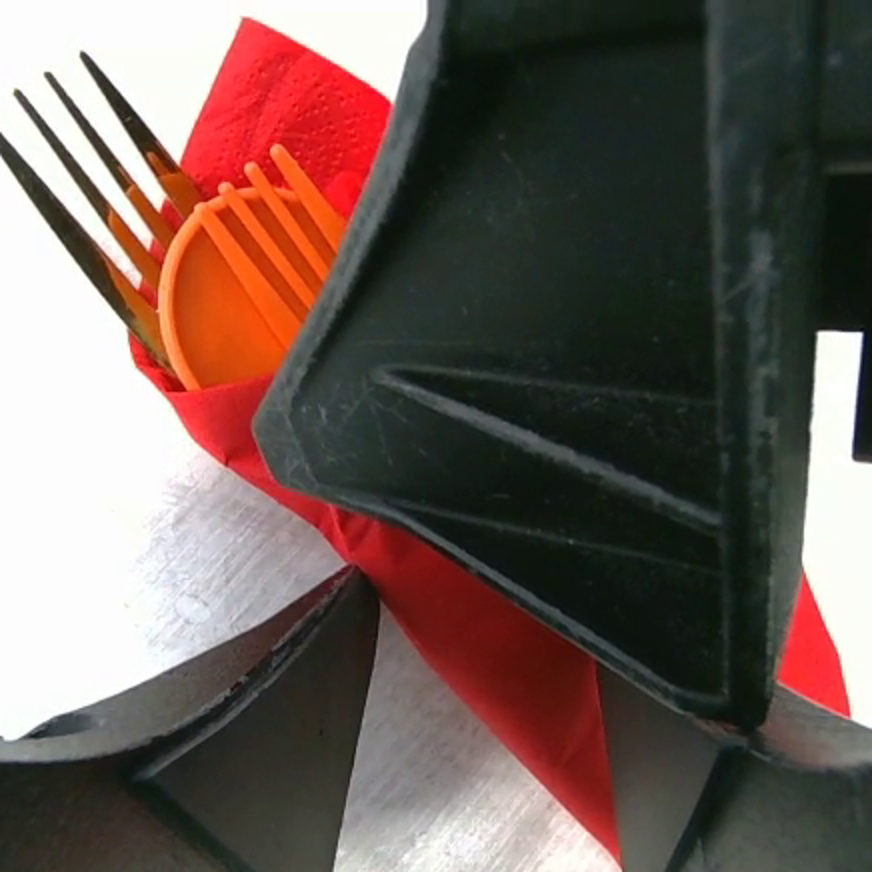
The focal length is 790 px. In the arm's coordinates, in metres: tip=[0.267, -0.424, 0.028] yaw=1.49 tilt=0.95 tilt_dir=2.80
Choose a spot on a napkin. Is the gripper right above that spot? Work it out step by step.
Napkin: at (529, 685)
Where the gripper would land: (483, 579)
Offset right in the image ≈ 0.006 m
Offset up in the image ≈ -0.019 m
Image right, in the arm's axes = (cos(yaw), sin(yaw)) = (cos(1.49), sin(1.49)) = (0.081, 0.997)
Image up, in the arm's axes = (-sin(yaw), cos(yaw)) = (-0.997, 0.081)
Move = offset right × image right + offset up × image up = 0.006 × (0.081, 0.997) + (-0.019) × (-0.997, 0.081) = (0.019, 0.004) m
New position = tip + move = (0.267, -0.424) + (0.019, 0.004) = (0.286, -0.420) m
Length of the move = √(0.019² + 0.004²) = 0.019 m
Lined up (within 0.02 m)? 0.019 < 0.02, so yes
